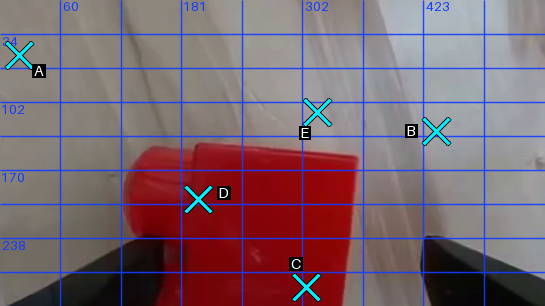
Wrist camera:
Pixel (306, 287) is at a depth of 9.1 cm.
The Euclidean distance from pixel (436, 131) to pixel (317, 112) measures 3.4 cm.
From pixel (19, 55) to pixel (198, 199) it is 6.8 cm.
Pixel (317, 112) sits 11.6 cm from the camera.
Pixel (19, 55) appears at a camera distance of 11.1 cm.
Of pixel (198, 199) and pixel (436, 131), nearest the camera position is pixel (198, 199).
